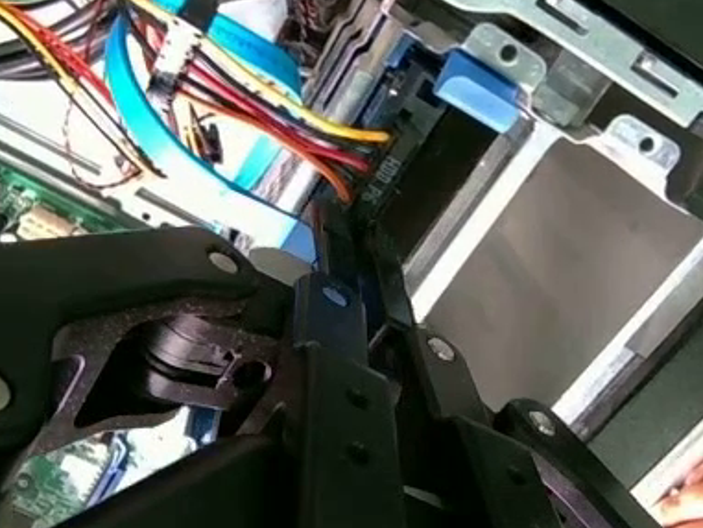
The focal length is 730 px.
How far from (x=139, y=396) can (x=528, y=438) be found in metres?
0.061

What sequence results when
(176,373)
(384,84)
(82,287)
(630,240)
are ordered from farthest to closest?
(630,240) → (384,84) → (176,373) → (82,287)

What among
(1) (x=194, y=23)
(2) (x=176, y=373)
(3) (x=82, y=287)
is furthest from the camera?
(1) (x=194, y=23)

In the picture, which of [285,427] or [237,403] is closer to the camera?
[285,427]

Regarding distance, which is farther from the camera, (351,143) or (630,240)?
(630,240)

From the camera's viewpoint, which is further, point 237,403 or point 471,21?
point 471,21

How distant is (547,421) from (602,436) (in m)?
0.052

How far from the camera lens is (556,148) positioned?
293 mm

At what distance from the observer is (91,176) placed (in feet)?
0.995

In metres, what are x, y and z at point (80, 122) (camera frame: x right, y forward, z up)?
(-0.112, 0.295, 0.058)

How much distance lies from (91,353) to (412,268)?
96mm

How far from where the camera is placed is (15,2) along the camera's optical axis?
0.866 ft

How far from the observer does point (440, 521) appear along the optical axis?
0.298 feet

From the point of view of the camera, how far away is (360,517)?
74mm

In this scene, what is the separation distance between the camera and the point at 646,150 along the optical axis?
0.159 m

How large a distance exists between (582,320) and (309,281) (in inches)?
4.92

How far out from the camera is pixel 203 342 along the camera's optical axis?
0.108 m

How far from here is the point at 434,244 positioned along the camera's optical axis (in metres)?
0.171

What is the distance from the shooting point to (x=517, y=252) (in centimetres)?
28.4

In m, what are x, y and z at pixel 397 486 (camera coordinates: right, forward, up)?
(0.005, 0.082, -0.025)

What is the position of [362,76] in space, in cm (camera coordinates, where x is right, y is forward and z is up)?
(0.2, 16.0, 4.0)

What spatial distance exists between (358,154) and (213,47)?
3.6 centimetres

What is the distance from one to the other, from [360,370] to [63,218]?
9.34 inches
